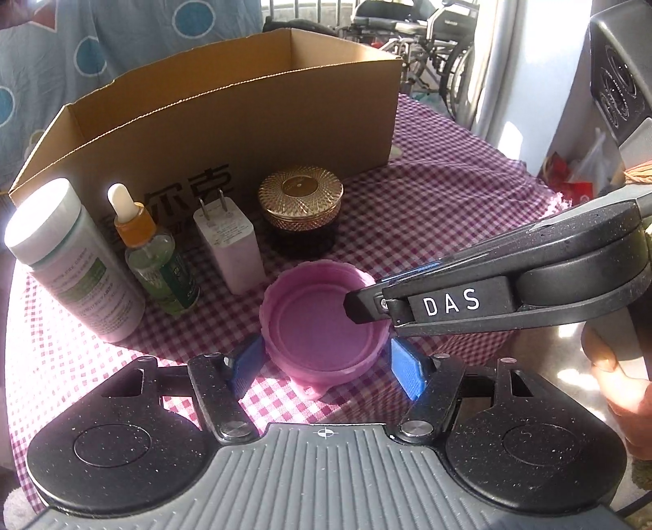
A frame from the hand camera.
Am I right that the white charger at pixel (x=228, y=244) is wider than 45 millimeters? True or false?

false

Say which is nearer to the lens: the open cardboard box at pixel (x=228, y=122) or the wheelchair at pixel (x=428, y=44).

open cardboard box

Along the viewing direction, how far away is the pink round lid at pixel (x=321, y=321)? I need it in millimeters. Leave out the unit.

159

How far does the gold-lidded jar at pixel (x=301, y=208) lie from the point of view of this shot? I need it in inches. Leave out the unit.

7.0

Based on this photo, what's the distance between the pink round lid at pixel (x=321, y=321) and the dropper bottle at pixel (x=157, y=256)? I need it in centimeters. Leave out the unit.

9.5

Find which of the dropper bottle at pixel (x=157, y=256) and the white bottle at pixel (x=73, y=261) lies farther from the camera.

dropper bottle

